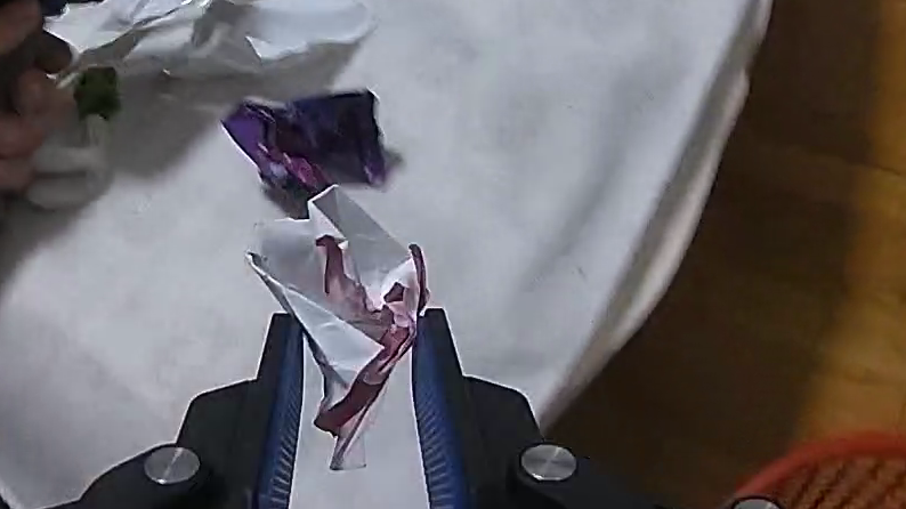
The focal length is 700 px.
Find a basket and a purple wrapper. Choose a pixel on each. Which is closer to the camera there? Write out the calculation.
Basket: pixel (895, 499), depth: about 35.2 cm
Purple wrapper: pixel (305, 144), depth: about 24.5 cm
Comparison: 24.5 < 35.2
Closer to the camera: purple wrapper
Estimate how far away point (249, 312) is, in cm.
23.8
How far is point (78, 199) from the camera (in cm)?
27.9
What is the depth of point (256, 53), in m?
0.293
